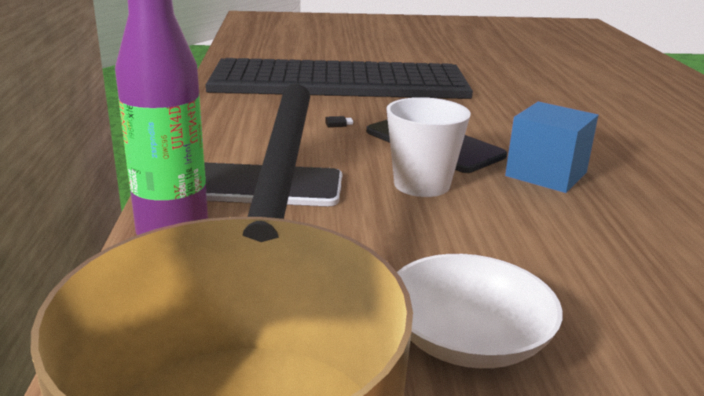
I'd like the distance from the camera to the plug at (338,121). Approximately 0.792 meters.
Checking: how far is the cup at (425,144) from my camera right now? 0.603 meters from the camera.
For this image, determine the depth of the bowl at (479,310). I'd say 0.467 meters.
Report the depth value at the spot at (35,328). It's roughly 0.290 meters from the lens.
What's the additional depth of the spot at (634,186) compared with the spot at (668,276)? Roughly 0.150 meters farther from the camera.
